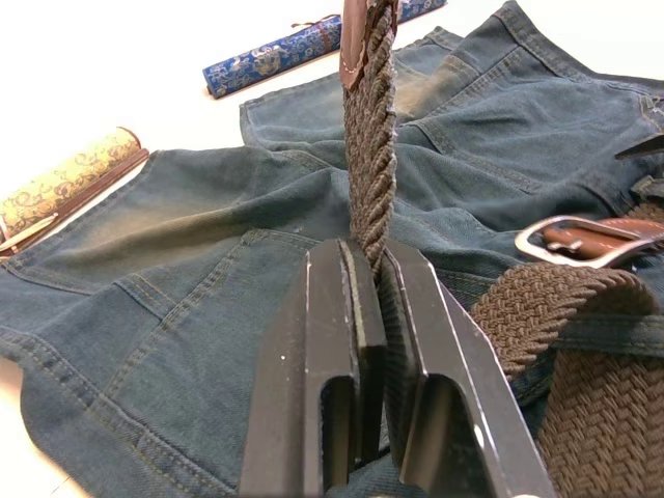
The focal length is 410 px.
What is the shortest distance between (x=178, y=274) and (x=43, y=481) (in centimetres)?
13.3

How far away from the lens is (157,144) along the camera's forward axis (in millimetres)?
504

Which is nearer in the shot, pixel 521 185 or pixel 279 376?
pixel 279 376

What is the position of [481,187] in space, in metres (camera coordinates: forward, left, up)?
(0.262, -0.098, 0.040)

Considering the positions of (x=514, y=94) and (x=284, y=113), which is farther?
(x=284, y=113)

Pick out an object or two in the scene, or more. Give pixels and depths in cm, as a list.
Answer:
- braided belt (370,156): 8.4 cm

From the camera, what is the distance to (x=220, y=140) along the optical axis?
0.460 meters

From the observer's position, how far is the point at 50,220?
15.59 inches

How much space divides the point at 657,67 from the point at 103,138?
546mm

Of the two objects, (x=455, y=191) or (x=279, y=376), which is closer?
(x=279, y=376)

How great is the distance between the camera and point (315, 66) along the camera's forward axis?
0.575m

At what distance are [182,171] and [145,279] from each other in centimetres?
14.2

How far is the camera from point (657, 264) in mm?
180

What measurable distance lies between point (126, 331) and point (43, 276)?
0.429 feet

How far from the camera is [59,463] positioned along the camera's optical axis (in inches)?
7.94

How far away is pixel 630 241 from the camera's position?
0.588 feet

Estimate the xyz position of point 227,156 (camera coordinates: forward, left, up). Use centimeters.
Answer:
(36.2, 9.2, 8.2)

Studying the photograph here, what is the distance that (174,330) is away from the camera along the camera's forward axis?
0.804 feet
